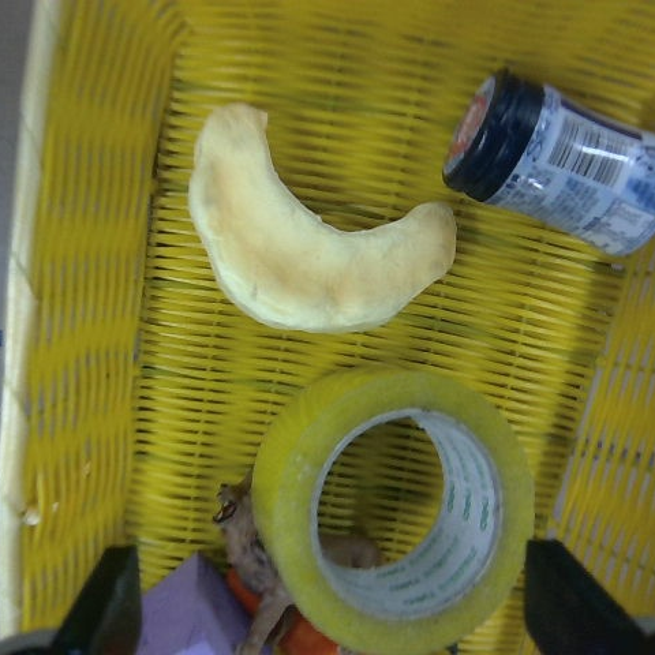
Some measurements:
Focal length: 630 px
[request] Passing an item from the spot of the purple block at (191, 613) to the spot of the tape at (410, 606), which image direction does it move: left or right?
(a) right
(b) left
[reply] (a) right
[request] Asked to hand over the right-hand one of the two as seen in the picture, which would you give, the purple block at (191, 613) or the tape at (410, 606)?
(a) the purple block
(b) the tape
[reply] (b) the tape
[request] After turning this image 90 degrees to the right, is the yellow tray at (143, 395) in the top or bottom half?
(a) bottom
(b) top
[reply] (b) top
